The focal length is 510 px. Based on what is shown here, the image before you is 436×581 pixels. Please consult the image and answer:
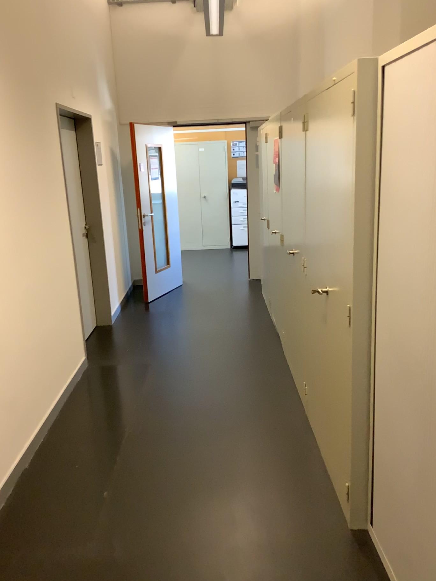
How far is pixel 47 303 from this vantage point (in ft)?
10.5

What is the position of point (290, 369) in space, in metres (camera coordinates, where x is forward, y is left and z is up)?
(3.69, -0.53, -0.58)

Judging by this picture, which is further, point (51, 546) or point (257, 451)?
point (257, 451)

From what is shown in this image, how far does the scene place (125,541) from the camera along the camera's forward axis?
7.22ft

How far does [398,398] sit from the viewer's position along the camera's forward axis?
169cm

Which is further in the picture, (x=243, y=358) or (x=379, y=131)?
(x=243, y=358)

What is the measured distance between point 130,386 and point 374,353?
225cm

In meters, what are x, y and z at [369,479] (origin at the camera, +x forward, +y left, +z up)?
(2.12, -0.63, -0.79)

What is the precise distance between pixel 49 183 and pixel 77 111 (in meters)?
1.14

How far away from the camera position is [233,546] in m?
2.15

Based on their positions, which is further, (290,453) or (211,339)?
(211,339)

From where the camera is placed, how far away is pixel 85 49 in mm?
4477

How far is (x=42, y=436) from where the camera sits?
3009 mm

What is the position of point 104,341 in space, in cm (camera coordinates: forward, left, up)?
(462, 104, -46)

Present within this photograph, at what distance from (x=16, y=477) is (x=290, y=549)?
4.56 ft

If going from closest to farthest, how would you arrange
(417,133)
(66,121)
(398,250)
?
1. (417,133)
2. (398,250)
3. (66,121)

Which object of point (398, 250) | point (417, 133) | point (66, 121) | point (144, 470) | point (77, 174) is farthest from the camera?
point (77, 174)

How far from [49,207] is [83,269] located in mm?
1171

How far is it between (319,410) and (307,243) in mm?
907

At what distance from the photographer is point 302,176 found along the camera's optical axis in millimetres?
2859

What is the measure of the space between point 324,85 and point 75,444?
236 cm

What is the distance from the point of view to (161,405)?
134 inches

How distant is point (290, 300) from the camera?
3.57m
